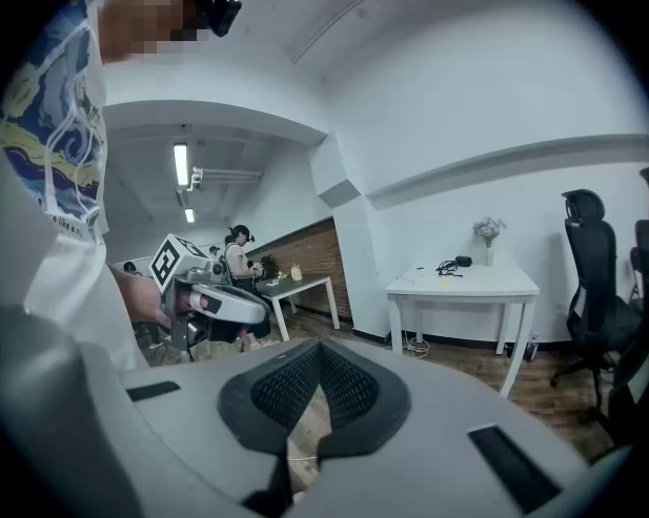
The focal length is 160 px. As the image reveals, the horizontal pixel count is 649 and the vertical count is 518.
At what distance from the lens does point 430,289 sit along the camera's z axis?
0.79 metres

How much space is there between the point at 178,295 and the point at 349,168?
5.264ft

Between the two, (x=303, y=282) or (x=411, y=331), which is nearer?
(x=411, y=331)

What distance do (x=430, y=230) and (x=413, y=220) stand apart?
0.600 feet

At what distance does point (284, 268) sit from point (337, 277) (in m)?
1.56

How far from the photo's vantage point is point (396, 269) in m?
1.56

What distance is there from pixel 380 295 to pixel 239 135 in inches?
133.88

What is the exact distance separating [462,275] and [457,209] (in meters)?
0.60

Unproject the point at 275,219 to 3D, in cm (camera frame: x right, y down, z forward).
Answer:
(-100.9, -81.7, 311.7)

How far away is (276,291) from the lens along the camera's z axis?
171.7 centimetres

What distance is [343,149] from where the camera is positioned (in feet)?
4.55

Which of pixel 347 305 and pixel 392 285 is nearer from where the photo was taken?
pixel 392 285

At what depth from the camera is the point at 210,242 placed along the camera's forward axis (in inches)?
211.94

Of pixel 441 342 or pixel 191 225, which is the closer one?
pixel 441 342

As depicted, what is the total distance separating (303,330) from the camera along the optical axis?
2.27 metres

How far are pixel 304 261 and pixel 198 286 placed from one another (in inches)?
104.57

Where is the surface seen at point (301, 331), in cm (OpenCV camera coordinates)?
(-34.6, 108.9, 224.9)

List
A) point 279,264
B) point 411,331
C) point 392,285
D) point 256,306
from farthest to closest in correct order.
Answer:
point 279,264
point 411,331
point 392,285
point 256,306

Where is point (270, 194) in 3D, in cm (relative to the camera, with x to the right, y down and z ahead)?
(-112.3, -134.6, 310.8)

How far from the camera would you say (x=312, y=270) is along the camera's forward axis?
106.39 inches

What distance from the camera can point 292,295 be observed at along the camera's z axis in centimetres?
328.5

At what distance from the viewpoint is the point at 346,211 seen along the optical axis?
65.91 inches

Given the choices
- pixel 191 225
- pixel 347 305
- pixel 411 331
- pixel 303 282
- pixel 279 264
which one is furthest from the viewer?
pixel 191 225
